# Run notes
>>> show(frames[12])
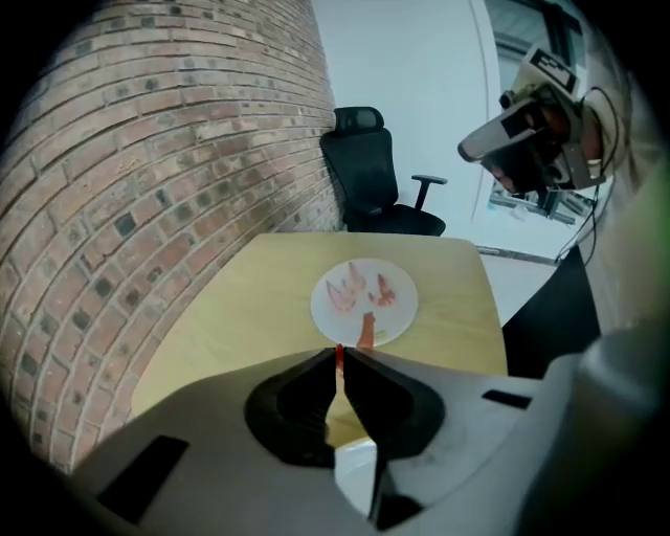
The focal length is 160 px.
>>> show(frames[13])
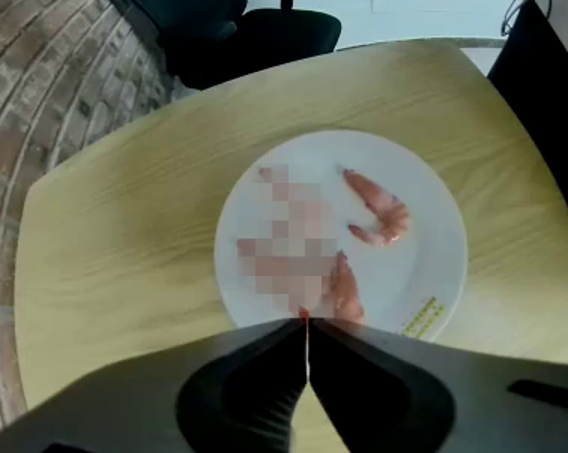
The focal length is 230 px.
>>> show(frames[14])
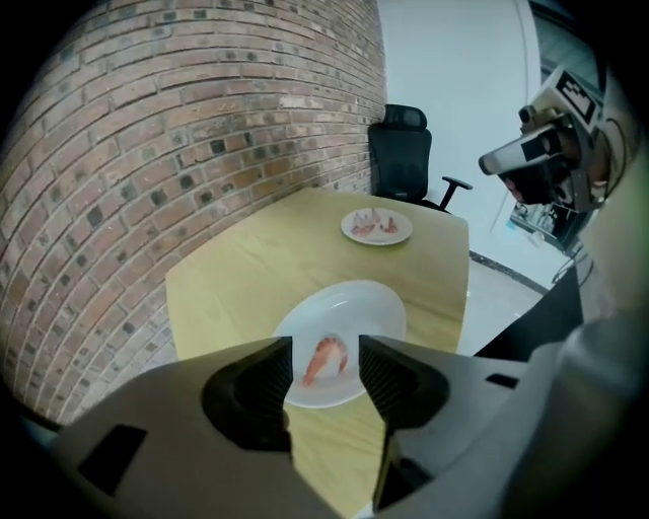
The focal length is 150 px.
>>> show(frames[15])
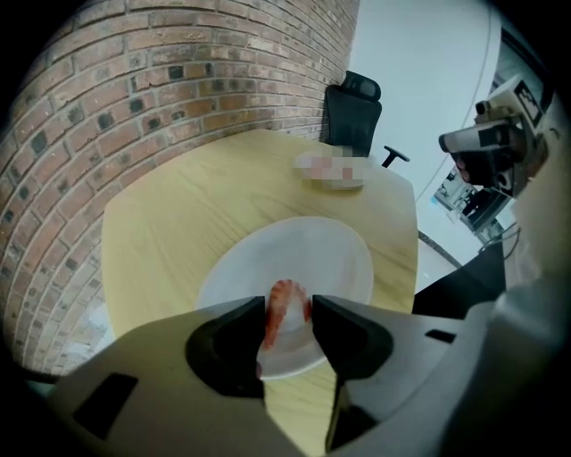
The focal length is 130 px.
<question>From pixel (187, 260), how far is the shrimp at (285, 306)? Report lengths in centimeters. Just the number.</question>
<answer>11.6</answer>
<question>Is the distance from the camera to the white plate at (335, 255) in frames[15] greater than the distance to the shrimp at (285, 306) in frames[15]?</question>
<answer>yes</answer>
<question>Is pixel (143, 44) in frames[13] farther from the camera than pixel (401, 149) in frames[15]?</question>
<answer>no</answer>
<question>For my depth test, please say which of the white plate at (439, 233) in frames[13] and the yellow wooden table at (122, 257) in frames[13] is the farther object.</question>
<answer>yellow wooden table</answer>
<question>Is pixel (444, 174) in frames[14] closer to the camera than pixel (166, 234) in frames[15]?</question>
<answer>no</answer>
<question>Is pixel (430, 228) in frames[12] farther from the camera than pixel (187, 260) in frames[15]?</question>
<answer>yes</answer>
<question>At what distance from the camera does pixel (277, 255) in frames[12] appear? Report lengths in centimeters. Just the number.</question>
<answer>37.2</answer>
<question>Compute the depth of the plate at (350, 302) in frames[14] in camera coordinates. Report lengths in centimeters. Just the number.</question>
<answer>19.8</answer>
